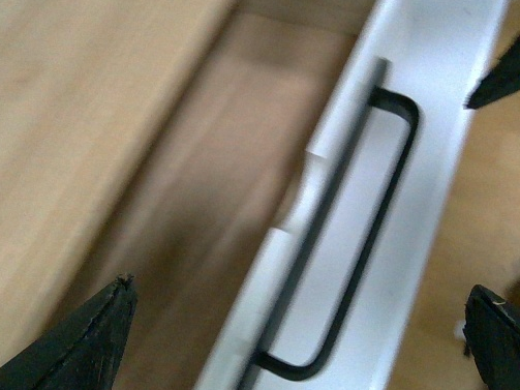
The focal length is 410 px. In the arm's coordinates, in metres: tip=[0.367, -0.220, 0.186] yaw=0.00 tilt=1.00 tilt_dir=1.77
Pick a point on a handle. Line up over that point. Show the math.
Handle: at (381, 99)
Spot straight below the gripper: (323, 318)
Gap right in the image ≈ 0.035 m
Gap up in the image ≈ 0.134 m
Image right, in the arm's axes = (cos(yaw), sin(yaw)) = (cos(0.00), sin(0.00)) = (1.000, 0.000)
Image up, in the arm's axes = (-sin(yaw), cos(yaw)) = (0.000, 1.000)
Move = gap right × image right + gap up × image up = 0.035 × (1.000, 0.000) + 0.134 × (0.000, 1.000) = (0.035, 0.134) m
Goal = tip + move = (0.367, -0.220) + (0.035, 0.134) = (0.402, -0.086) m
Length of the move = √(0.035² + 0.134²) = 0.138 m
Lined up before the move (within 0.02 m)? 0.138 ≥ 0.02, so no
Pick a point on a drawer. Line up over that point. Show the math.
Drawer: at (239, 165)
Spot straight below the gripper: (323, 318)
Gap right in the image ≈ -0.065 m
Gap up in the image ≈ 0.122 m
Image right, in the arm's axes = (cos(yaw), sin(yaw)) = (cos(0.00), sin(0.00)) = (1.000, 0.000)
Image up, in the arm's axes = (-sin(yaw), cos(yaw)) = (0.000, 1.000)
Move = gap right × image right + gap up × image up = -0.065 × (1.000, 0.000) + 0.122 × (0.000, 1.000) = (-0.065, 0.122) m
Goal = tip + move = (0.367, -0.220) + (-0.065, 0.122) = (0.302, -0.098) m
Length of the move = √((-0.065)² + 0.122²) = 0.138 m
Lined up before the move (within 0.02 m)? 0.138 ≥ 0.02, so no
